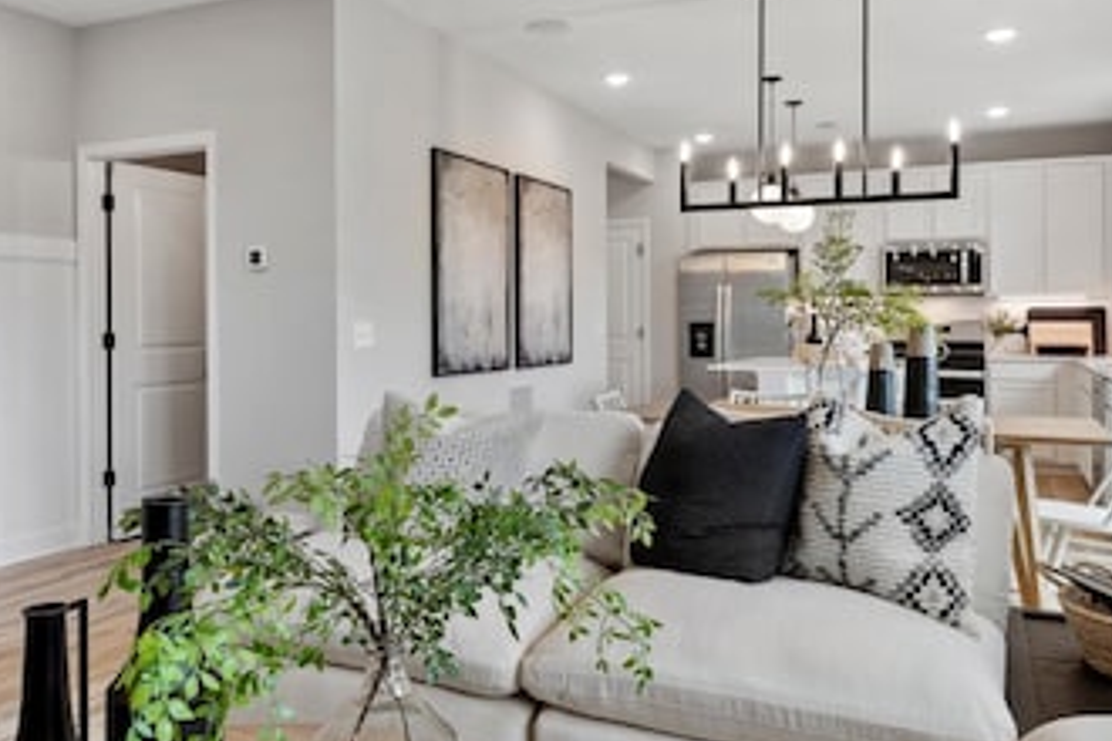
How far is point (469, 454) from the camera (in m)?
2.79
